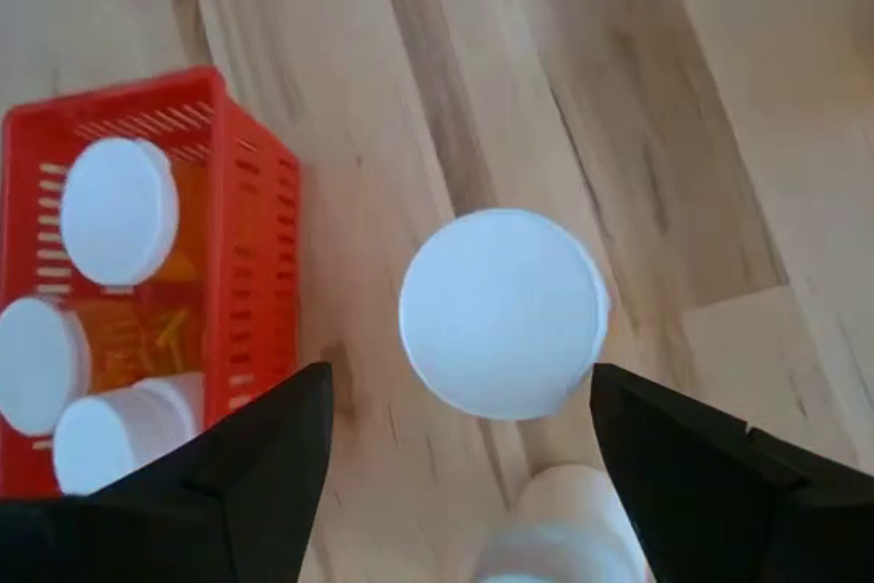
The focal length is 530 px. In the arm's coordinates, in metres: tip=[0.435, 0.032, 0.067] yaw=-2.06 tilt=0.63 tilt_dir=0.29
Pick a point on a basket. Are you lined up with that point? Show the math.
Basket: at (175, 110)
Where the gripper would land if lowered straight down: (475, 382)
Gap right in the picture ≈ -0.111 m
Gap up in the picture ≈ 0.086 m
Picture right, in the arm's axes = (cos(yaw), sin(yaw)) = (cos(-2.06), sin(-2.06)) = (-0.470, -0.883)
Picture up, in the arm's axes = (-sin(yaw), cos(yaw)) = (0.883, -0.470)
Move = gap right · picture right + gap up · picture up = -0.111 · (-0.470, -0.883) + 0.086 · (0.883, -0.470) = (0.128, 0.058) m
Target = tip + move = (0.435, 0.032) + (0.128, 0.058) = (0.563, 0.090) m
Distance to move = √(0.128² + 0.058²) = 0.141 m
Lined up (within 0.02 m)? 0.141 ≥ 0.02, so no
